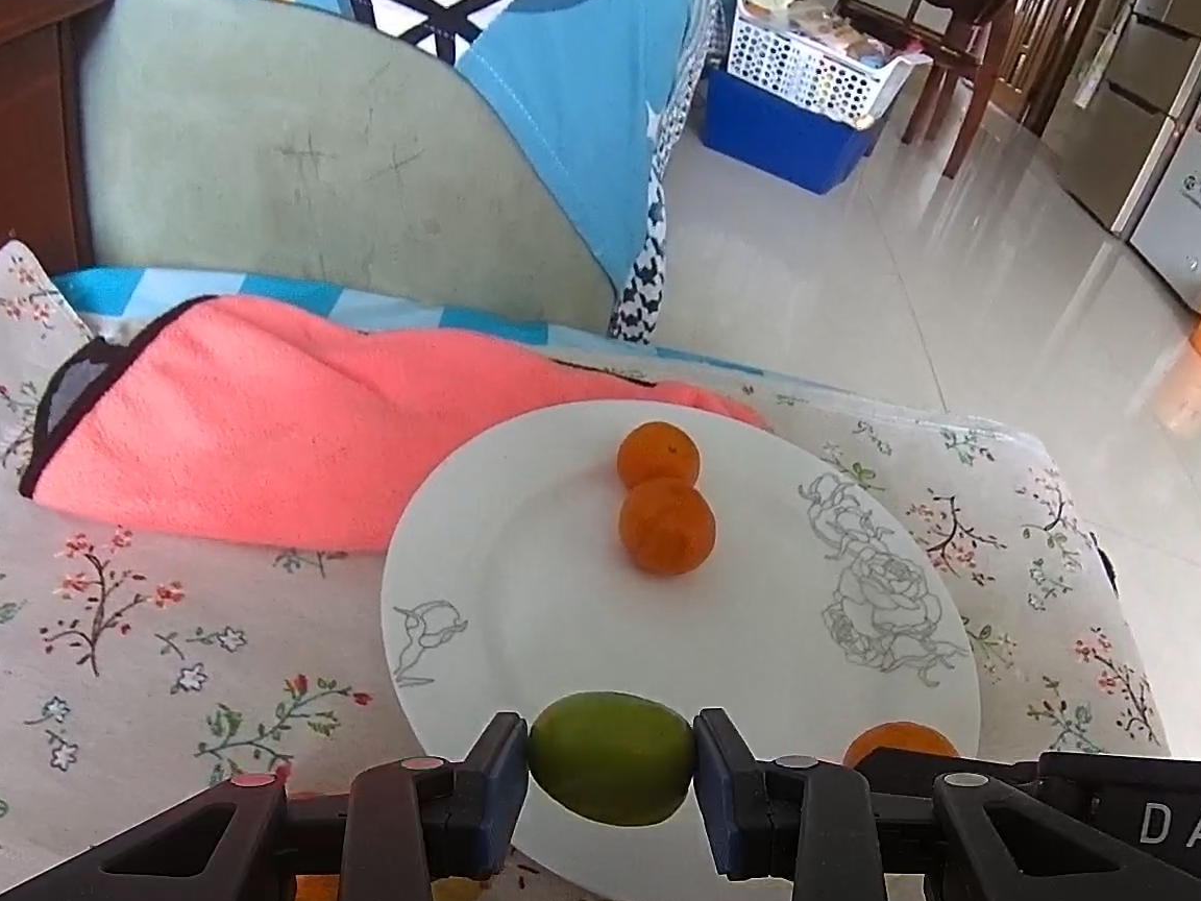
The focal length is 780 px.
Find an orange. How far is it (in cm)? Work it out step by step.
Location: (664, 515)
Edges: (667, 478), (667, 576)
Span in the image = 576 - 478 = 98 px
Physical span: about 3.3 cm
Distance = focal length * physical span / span in the image = 780 * 3.3 / 98 = 26.3 cm
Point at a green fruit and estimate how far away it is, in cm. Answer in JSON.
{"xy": [612, 756], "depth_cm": 13.6}
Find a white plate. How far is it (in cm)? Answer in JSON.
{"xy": [814, 624], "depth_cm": 27.2}
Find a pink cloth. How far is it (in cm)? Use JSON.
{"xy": [259, 421], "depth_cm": 25.1}
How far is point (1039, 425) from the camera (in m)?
1.141
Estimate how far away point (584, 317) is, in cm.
40.4
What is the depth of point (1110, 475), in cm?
111.0
